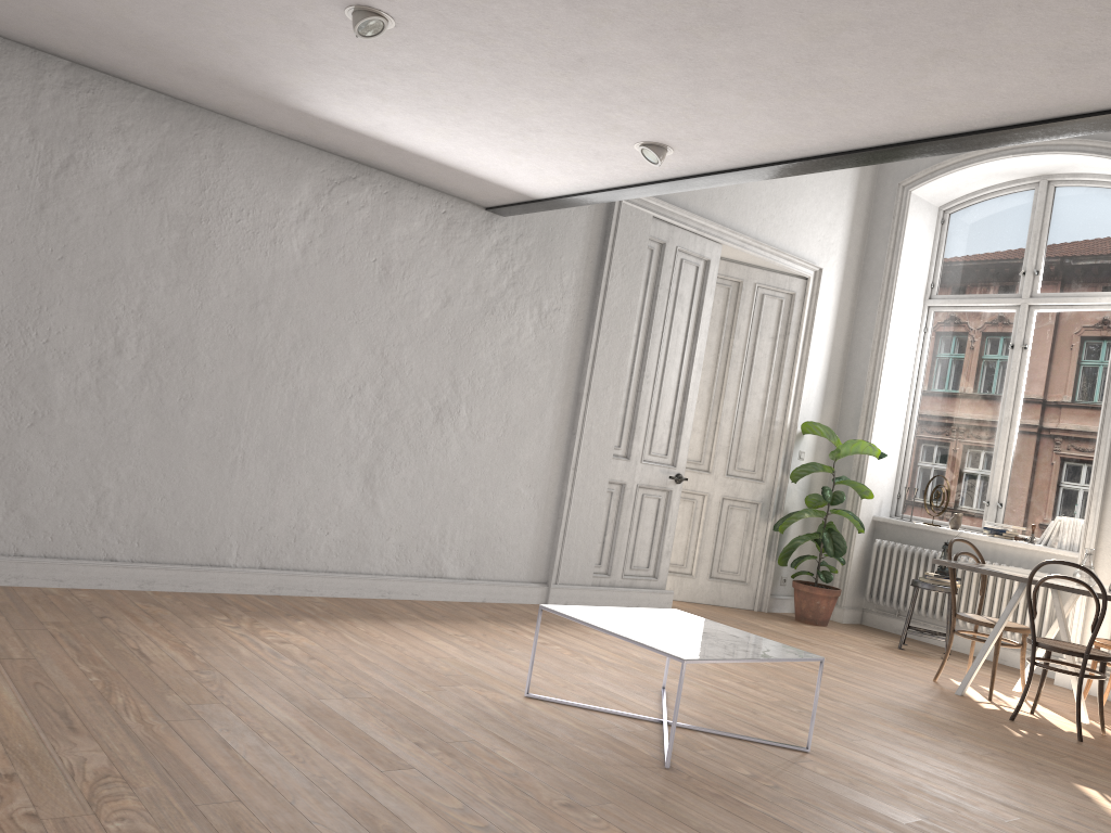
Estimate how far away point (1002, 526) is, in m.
7.553
